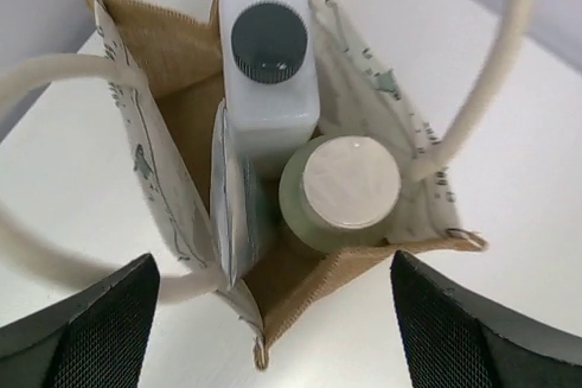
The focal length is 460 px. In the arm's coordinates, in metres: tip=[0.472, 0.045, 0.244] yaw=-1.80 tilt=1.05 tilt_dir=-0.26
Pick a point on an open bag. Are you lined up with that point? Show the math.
Open bag: pixel (179, 99)
Going straight down, the gripper lands at: (266, 276)
Error right in the image ≈ -0.070 m
Error up in the image ≈ 0.143 m
Image right, in the arm's axes = (cos(yaw), sin(yaw)) = (cos(-1.80), sin(-1.80)) = (-0.227, -0.974)
Image up, in the arm's axes = (-sin(yaw), cos(yaw)) = (0.974, -0.227)
Move = error right · image right + error up · image up = -0.070 · (-0.227, -0.974) + 0.143 · (0.974, -0.227) = (0.155, 0.036) m
Target = tip + move = (0.472, 0.045) + (0.155, 0.036) = (0.627, 0.081) m
Length of the move = √(0.155² + 0.036²) = 0.159 m
Lined up (within 0.02 m)? 0.159 ≥ 0.02, so no
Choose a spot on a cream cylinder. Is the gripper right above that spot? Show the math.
Cream cylinder: pixel (344, 190)
Going straight down, the gripper lands at: (266, 276)
Error right in the image ≈ 0.038 m
Error up in the image ≈ 0.040 m
Image right, in the arm's axes = (cos(yaw), sin(yaw)) = (cos(-1.80), sin(-1.80)) = (-0.227, -0.974)
Image up, in the arm's axes = (-sin(yaw), cos(yaw)) = (0.974, -0.227)
Move = error right · image right + error up · image up = 0.038 · (-0.227, -0.974) + 0.040 · (0.974, -0.227) = (0.030, -0.046) m
Target = tip + move = (0.472, 0.045) + (0.030, -0.046) = (0.502, -0.001) m
Length of the move = √(0.030² + (-0.046)²) = 0.055 m
Lined up (within 0.02 m)? 0.055 ≥ 0.02, so no
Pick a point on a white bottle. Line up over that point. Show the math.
White bottle: pixel (268, 74)
Going straight down, the gripper lands at: (266, 276)
Error right in the image ≈ 0.000 m
Error up in the image ≈ 0.093 m
Image right, in the arm's axes = (cos(yaw), sin(yaw)) = (cos(-1.80), sin(-1.80)) = (-0.227, -0.974)
Image up, in the arm's axes = (-sin(yaw), cos(yaw)) = (0.974, -0.227)
Move = error right · image right + error up · image up = 0.000 · (-0.227, -0.974) + 0.093 · (0.974, -0.227) = (0.091, -0.021) m
Target = tip + move = (0.472, 0.045) + (0.091, -0.021) = (0.563, 0.024) m
Length of the move = √(0.091² + (-0.021)²) = 0.093 m
Already lined up (within 0.02 m)? 0.093 ≥ 0.02, so no
